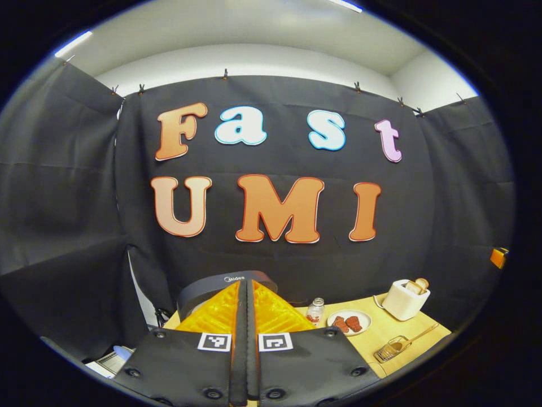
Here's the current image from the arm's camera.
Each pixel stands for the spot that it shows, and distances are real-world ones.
Next, the distance between the point at (144, 117) and the point at (375, 244).
About 1426 mm, straight-line.
Tell me how far into the scene the point at (375, 244) sits, measured from the camera.
Somewhere near 789 mm.
Determine the distance from the point at (286, 221) to the point at (333, 210).
Roughly 219 mm.
Estimate depth: the point at (329, 133).
766 mm from the camera.
